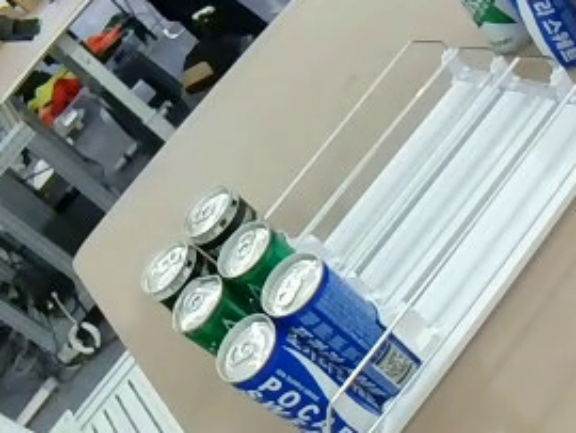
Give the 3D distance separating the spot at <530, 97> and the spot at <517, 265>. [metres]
0.189
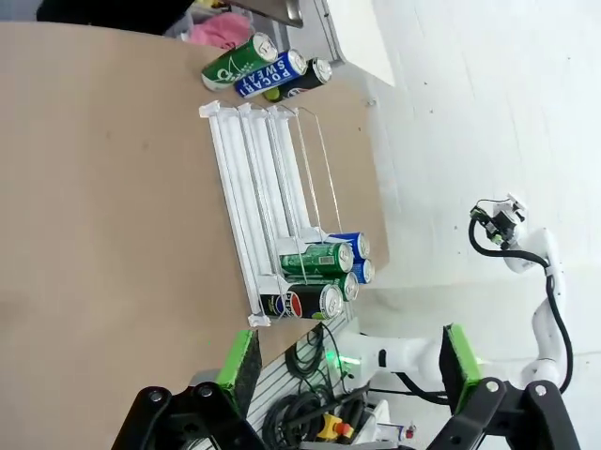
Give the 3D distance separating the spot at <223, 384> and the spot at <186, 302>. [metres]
0.392
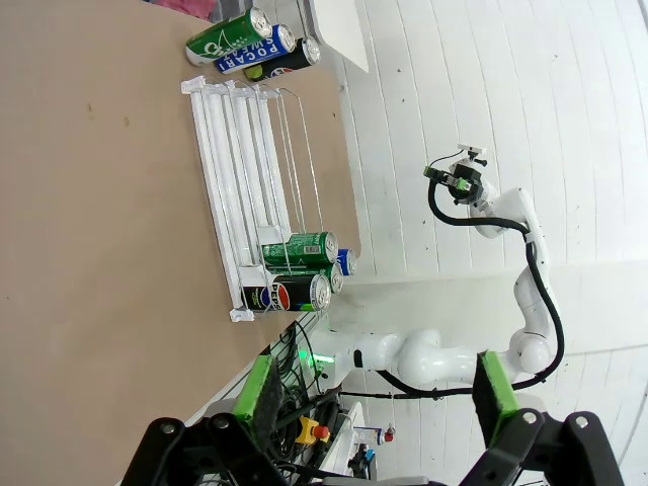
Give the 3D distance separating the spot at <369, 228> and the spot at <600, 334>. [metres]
1.545
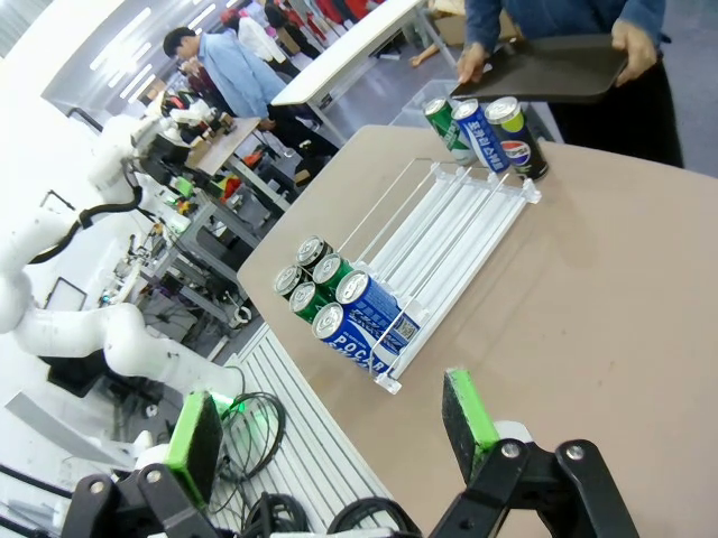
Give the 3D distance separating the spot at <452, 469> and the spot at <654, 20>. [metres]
0.795
